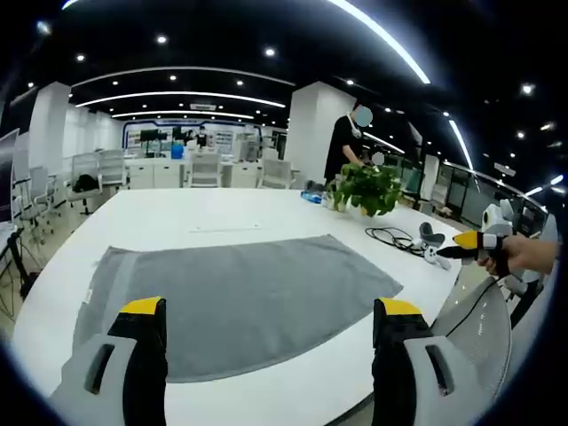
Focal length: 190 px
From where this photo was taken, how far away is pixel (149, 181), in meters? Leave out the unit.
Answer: 2.235
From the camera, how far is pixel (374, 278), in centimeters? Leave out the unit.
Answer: 43.4
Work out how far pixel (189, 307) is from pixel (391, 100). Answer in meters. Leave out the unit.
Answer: 4.719
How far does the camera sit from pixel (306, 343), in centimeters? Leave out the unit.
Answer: 24.7
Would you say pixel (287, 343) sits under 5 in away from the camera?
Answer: Nope.
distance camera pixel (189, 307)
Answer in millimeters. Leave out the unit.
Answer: 277
